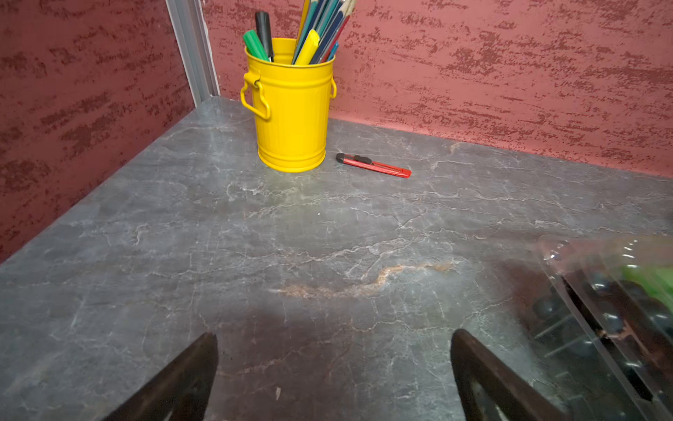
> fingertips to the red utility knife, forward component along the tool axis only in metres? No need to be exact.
0.24
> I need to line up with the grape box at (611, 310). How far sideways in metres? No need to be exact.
right by 0.16
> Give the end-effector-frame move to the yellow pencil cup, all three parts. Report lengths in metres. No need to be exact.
left by 0.04; up by 0.06; forward by 0.20
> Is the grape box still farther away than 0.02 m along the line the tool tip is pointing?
yes
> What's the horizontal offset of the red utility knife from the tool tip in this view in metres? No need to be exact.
right by 0.05
